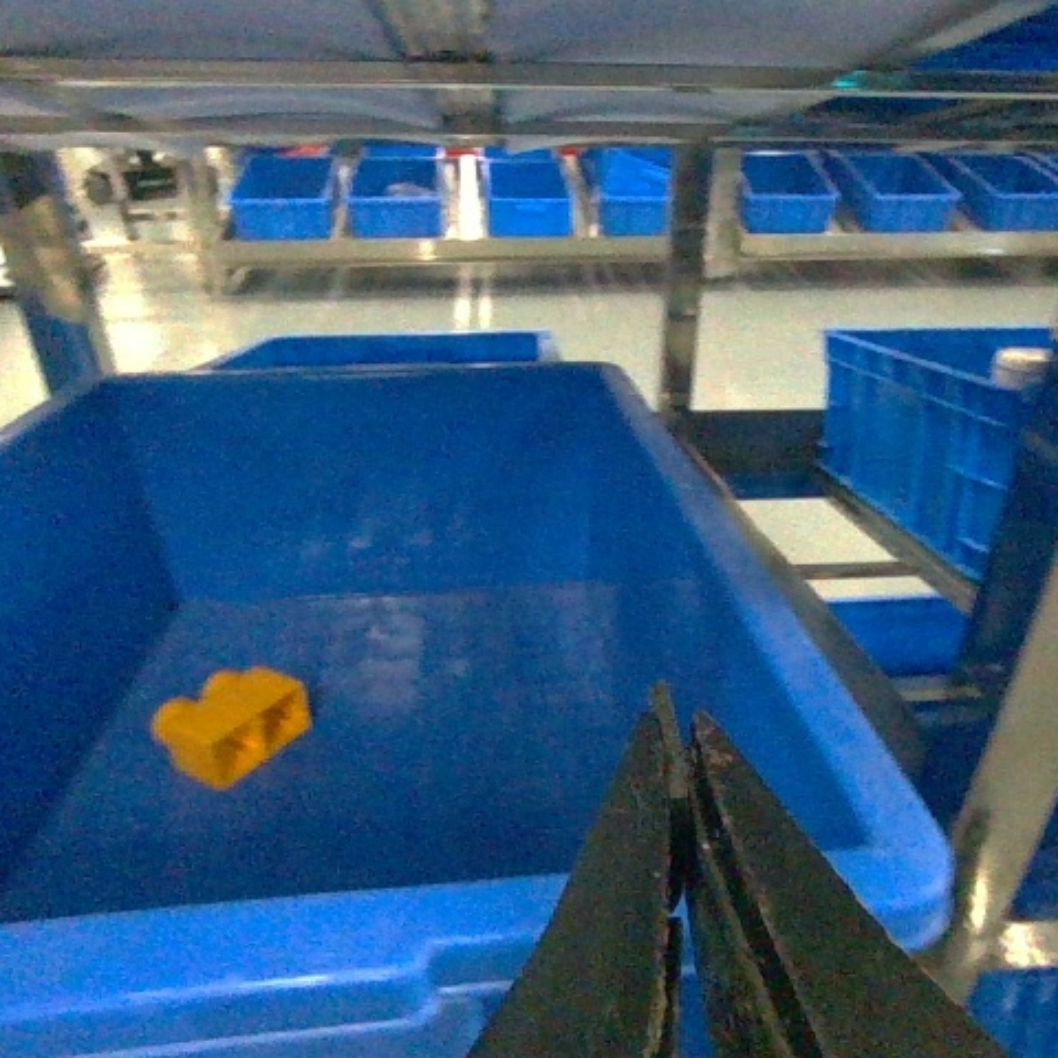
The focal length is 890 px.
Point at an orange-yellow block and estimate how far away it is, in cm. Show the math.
Position in the image: (250, 715)
Edges: (208, 681), (265, 762)
Size in pixels = √((265 − 208)² + (762 − 681)²) = 99 px
Physical size ≈ 5.7 cm
Distance from the camera = focal length × physical size / size in pixels = 890 × 5.7 / 99 = 51.2 cm
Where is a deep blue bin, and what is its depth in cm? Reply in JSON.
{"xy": [435, 560], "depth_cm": 65.1}
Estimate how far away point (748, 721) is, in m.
0.290
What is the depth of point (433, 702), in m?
0.542
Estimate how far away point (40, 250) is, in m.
0.857
